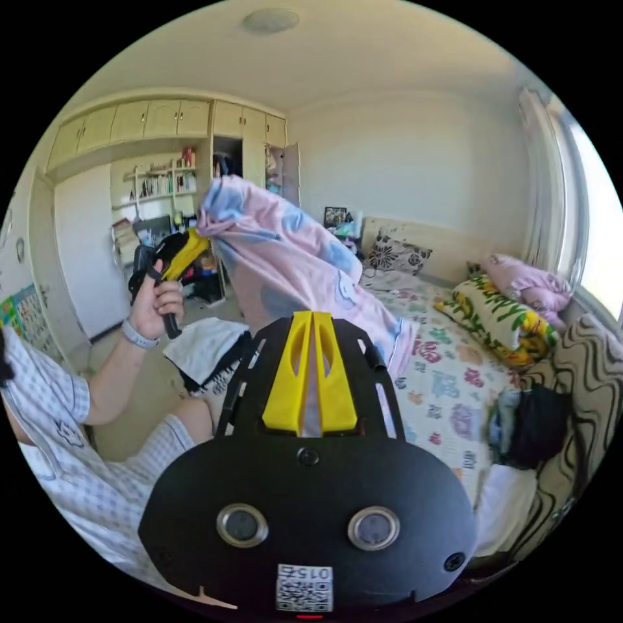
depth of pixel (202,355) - 0.60 metres
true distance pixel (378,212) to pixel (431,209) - 0.60 metres
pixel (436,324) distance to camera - 1.02 metres
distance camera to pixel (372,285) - 1.47 metres
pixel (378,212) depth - 1.82 metres
